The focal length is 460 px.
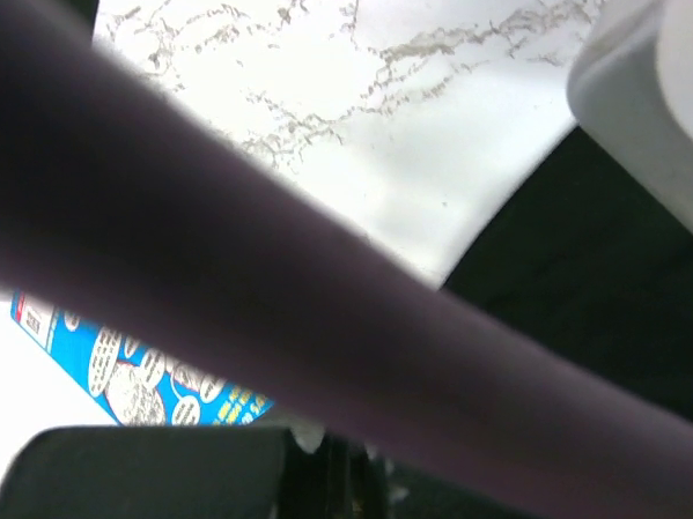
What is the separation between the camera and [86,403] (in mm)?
284

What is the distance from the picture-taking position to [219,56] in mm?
196

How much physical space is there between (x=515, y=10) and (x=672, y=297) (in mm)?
108

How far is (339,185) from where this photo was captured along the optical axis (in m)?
0.188

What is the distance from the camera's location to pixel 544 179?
0.506 ft

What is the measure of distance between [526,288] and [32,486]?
0.523 ft

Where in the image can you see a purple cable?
(266, 276)

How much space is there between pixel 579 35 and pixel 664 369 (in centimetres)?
11.5

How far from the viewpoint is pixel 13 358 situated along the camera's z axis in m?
0.323

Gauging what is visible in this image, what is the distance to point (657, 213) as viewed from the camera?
0.142 m

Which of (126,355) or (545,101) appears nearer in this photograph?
(545,101)

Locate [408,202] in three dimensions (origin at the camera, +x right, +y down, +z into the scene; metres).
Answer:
(0.024, -0.022, 0.178)

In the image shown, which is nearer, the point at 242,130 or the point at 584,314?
the point at 584,314

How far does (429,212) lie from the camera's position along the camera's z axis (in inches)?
6.90

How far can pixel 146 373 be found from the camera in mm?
232

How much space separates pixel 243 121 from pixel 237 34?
3.5 centimetres

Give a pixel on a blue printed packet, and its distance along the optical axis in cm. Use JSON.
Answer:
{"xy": [117, 369], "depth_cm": 24.1}

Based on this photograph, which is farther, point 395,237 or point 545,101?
point 395,237

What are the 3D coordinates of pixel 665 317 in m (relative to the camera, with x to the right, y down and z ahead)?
(0.107, 0.019, 0.149)
